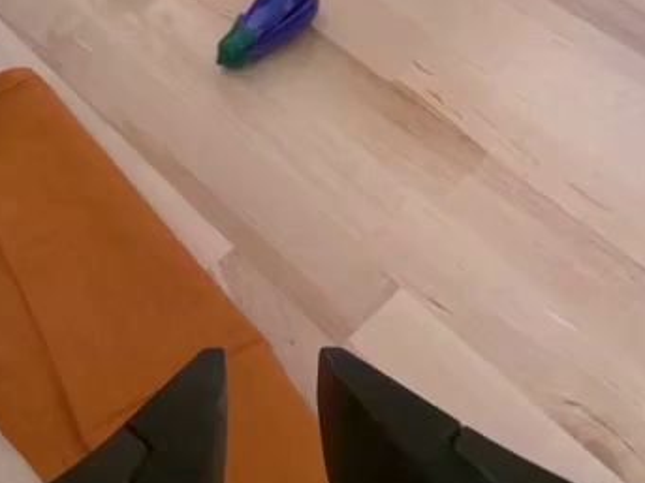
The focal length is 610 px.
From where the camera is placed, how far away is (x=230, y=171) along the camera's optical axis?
1.169 feet

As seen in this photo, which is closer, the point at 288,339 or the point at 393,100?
the point at 288,339

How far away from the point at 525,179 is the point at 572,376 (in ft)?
0.358

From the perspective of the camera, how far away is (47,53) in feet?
1.290

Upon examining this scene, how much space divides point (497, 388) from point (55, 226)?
0.821 ft

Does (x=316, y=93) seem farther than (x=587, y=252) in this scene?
Yes

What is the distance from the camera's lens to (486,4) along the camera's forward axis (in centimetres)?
40.8

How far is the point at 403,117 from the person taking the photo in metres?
0.372

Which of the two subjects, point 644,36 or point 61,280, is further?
point 644,36

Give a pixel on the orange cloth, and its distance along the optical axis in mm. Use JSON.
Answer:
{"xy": [59, 301], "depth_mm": 313}

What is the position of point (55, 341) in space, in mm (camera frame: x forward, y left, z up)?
(304, 142, -53)

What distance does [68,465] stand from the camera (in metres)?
0.282

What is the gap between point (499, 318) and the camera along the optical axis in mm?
322

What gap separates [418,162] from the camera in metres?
0.359

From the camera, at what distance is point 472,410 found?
303 mm

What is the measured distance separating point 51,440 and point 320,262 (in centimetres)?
16.9

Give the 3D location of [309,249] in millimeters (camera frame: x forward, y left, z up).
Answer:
(336, 8, -4)

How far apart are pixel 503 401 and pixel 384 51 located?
0.719 feet
